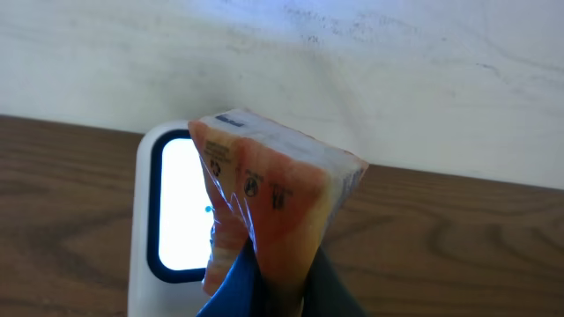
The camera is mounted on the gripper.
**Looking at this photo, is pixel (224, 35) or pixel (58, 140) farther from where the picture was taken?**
pixel (58, 140)

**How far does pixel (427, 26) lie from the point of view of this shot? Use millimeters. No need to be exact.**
around 206 millimetres

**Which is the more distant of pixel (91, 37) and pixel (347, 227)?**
pixel (347, 227)

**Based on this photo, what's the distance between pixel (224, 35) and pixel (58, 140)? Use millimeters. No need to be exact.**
around 176 millimetres

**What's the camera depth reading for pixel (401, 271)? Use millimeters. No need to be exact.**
around 261 millimetres

